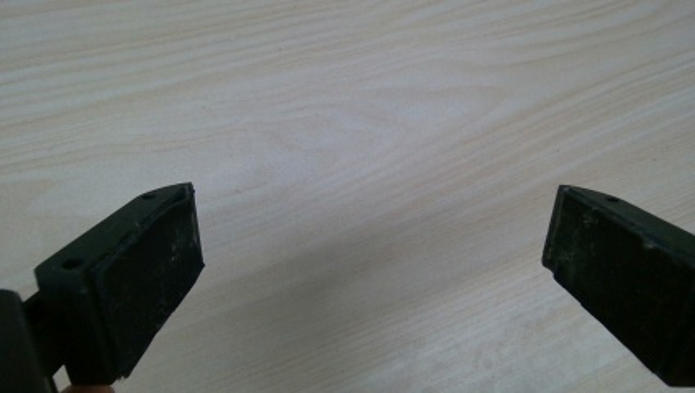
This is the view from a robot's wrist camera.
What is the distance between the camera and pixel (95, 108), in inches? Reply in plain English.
The distance between the lens and pixel (95, 108) is 6 inches.
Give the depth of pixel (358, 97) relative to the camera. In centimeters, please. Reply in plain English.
From the lens, pixel (358, 97) is about 18 centimeters away.
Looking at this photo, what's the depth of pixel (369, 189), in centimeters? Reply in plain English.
The z-distance from the camera to pixel (369, 189) is 16 centimeters.
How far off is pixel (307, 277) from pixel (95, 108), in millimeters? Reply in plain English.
distance from pixel (95, 108) to pixel (307, 277) is roughly 122 millimeters
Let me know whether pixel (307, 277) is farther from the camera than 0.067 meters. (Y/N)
Y
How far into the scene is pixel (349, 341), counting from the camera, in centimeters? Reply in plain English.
The estimated depth of pixel (349, 341) from the camera is 14 centimeters.
